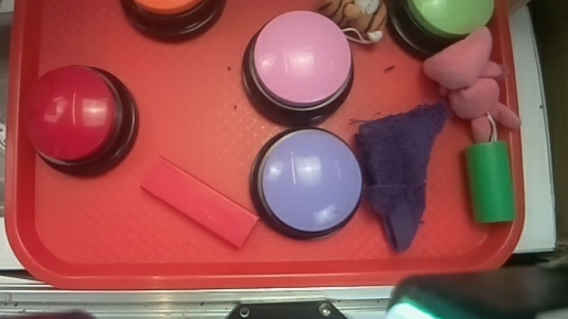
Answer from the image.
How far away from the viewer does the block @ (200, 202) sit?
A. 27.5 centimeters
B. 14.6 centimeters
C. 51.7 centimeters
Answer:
A. 27.5 centimeters
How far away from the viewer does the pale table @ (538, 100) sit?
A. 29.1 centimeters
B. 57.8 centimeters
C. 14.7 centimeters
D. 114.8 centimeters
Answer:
A. 29.1 centimeters
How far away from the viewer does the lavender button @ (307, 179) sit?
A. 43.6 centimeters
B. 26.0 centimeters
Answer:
B. 26.0 centimeters
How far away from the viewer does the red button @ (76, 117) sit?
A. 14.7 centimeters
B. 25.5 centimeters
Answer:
B. 25.5 centimeters
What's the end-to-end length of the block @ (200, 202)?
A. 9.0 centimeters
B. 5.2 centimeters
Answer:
A. 9.0 centimeters
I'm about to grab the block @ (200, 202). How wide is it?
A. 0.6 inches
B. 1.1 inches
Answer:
B. 1.1 inches
